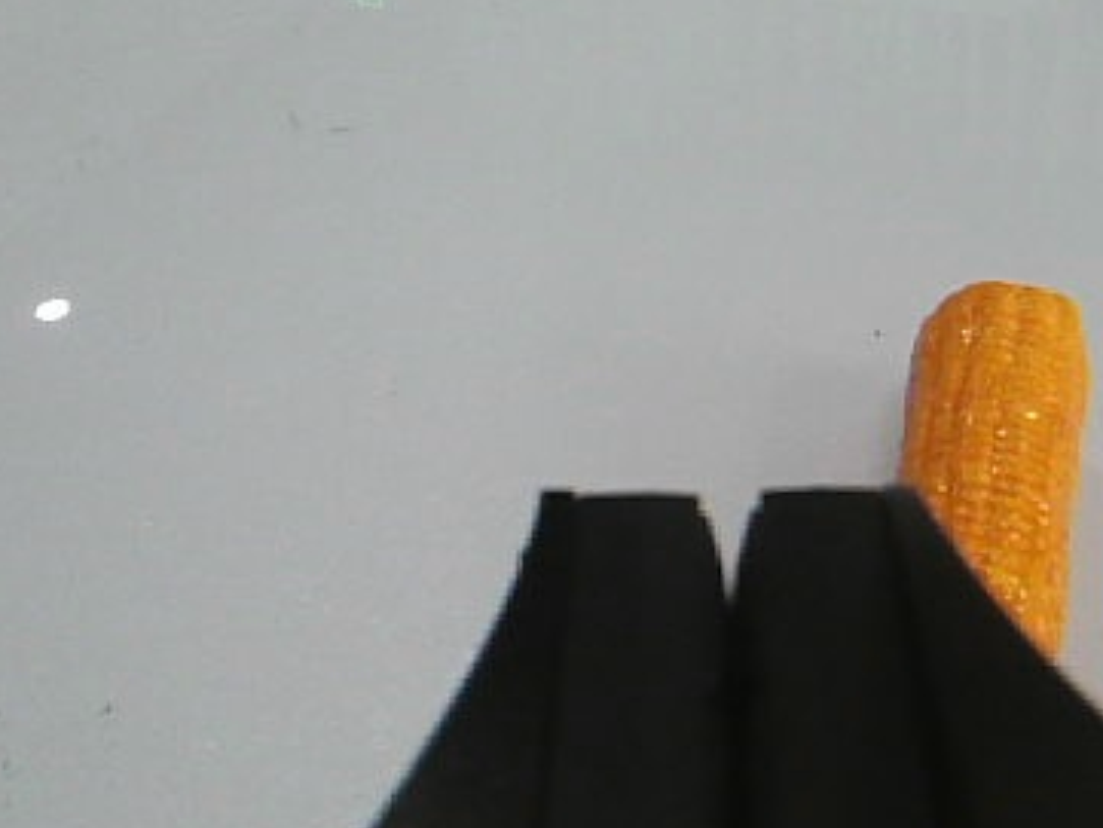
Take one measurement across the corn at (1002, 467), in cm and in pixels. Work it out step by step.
Real size ≈ 3.9 cm
Edge pixels: (902, 457), (1079, 475)
Apparent size = √((1079 − 902)² + (475 − 457)²) = 178 px
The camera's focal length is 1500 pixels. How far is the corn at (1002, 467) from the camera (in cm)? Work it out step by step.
Distance from the camera = focal length × real size ÷ apparent size = 1500 × 3.9 ÷ 178 = 32.9 cm
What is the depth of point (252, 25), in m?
0.657
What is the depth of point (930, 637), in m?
0.090
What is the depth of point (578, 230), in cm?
49.8
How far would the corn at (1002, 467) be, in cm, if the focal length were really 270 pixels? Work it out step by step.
Distance from the camera = focal length × real size ÷ apparent size = 270 × 3.9 ÷ 178 = 5.9 cm
